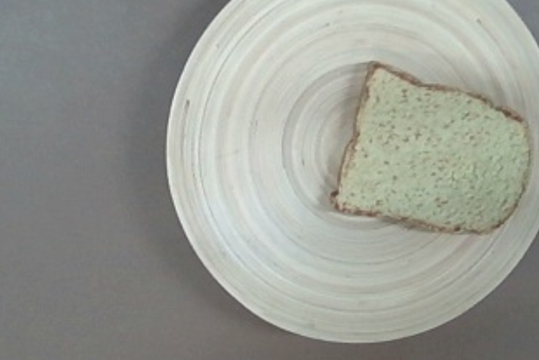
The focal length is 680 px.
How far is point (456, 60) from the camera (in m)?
0.53
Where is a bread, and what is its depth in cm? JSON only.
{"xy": [437, 159], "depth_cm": 52.2}
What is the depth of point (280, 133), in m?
0.52
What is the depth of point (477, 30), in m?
0.52
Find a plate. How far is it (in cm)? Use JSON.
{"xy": [270, 80], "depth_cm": 50.3}
